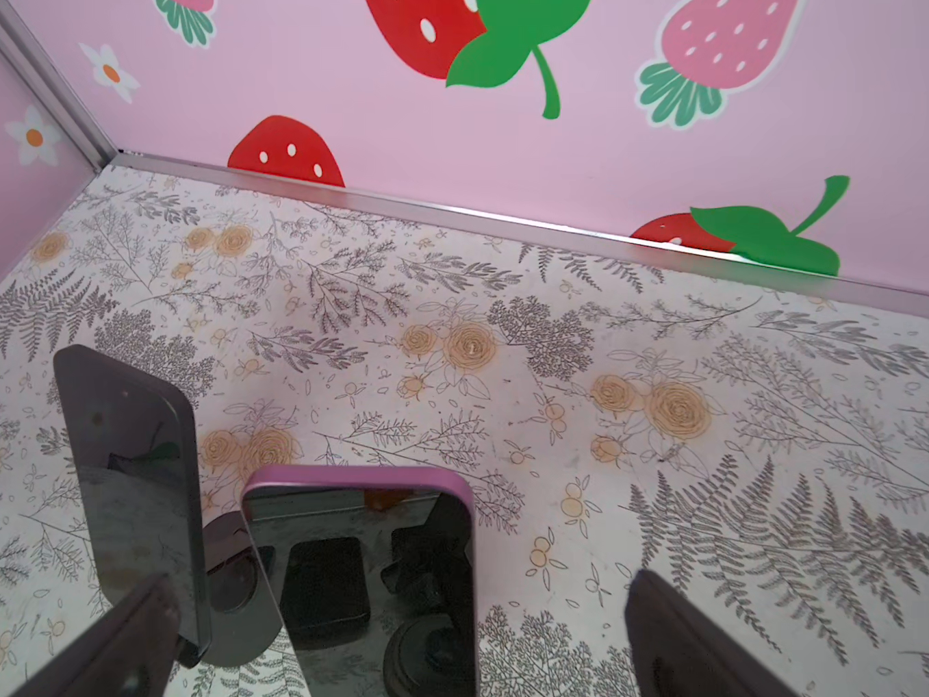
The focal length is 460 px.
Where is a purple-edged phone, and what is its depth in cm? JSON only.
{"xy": [356, 622], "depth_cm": 16.1}
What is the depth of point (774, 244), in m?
0.36
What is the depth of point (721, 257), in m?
0.38
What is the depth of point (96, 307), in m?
0.44
